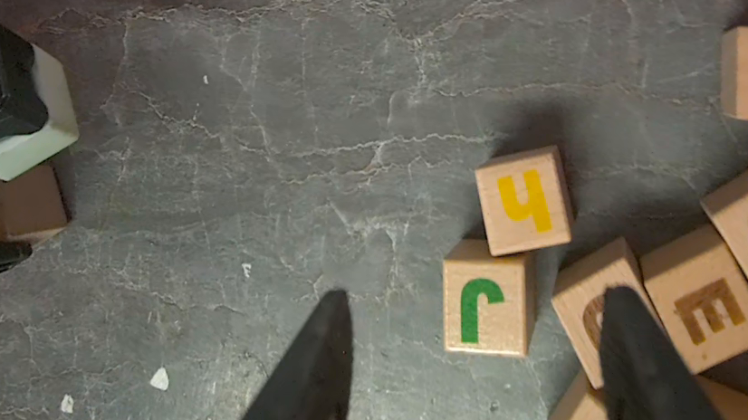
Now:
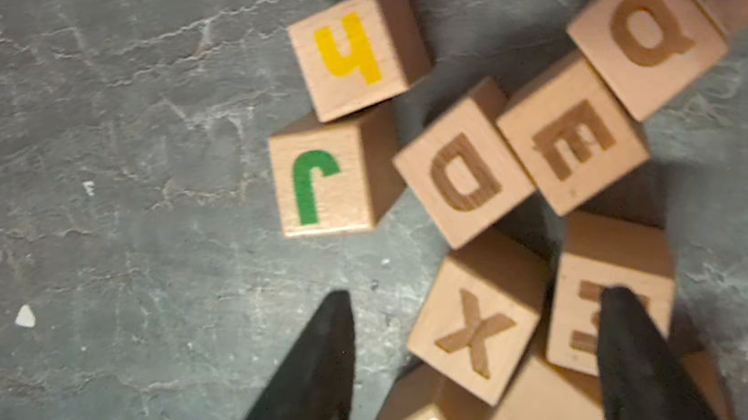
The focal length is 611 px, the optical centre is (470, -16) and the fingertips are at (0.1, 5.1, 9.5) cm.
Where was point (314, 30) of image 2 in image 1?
[498, 177]
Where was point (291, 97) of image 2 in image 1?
[443, 222]
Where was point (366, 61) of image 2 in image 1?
[539, 211]
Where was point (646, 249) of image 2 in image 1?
out of view
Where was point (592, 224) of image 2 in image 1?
[704, 385]
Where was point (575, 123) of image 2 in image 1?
[712, 297]
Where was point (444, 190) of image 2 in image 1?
[592, 334]
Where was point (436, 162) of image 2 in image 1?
[589, 308]
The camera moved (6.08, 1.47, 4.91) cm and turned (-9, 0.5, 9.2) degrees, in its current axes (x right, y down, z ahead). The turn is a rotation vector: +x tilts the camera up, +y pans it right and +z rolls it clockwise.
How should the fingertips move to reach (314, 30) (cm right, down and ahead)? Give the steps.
Match in image 1: (498, 177)
Lens distortion: small
With the camera's turn undone = (498, 177) rotated by (9, -0.5, -9.2) degrees = (514, 70)
Shift in x = 514 - 314 = 200 px
Pixels from centre = 514 - 470 = 44 px
Depth = (focal length · move right - pixels from centre · move ahead) / shift = (611 · 6.08 - 44 · 4.91) / 200 = (3714.88 - 216.04) / 200 = 3498.84 / 200 = 17.5 cm
Right of the camera = (x - centre x) · depth / focal length = (314 - 470) · 17.5 / 611 = -4.5 cm
Down from the camera = (y - centre y) · depth / focal length = (30 - (-16)) · 17.5 / 611 = 1.3 cm
Offset = (right, down, depth) - fingertips = (-4.5, 1.3, 17.5) - (0.1, 5.1, 9.5) = (-4.6, -3.8, 8.0) cm
Is that point where the fingertips would close? no
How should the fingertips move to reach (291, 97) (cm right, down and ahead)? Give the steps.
Match in image 1: (443, 222)
Lens distortion: small
With the camera's turn undone = (443, 222) rotated by (9, -0.5, -9.2) degrees = (468, 119)
Shift in x = 468 - 291 = 177 px
Pixels from centre = 468 - 470 = -2 px
Depth = (focal length · move right - pixels from centre · move ahead) / shift = (611 · 6.08 - (-2) · 4.91) / 177 = (3714.88 - (-9.82)) / 177 = 3724.7 / 177 = 21.0 cm
Right of the camera ≈ -6.2 cm
Down from the camera ≈ 3.6 cm
Offset = (right, down, depth) - fingertips = (-6.2, 3.6, 21.0) - (0.1, 5.1, 9.5) = (-6.3, -1.5, 11.5) cm
Is that point where the fingertips would close? no
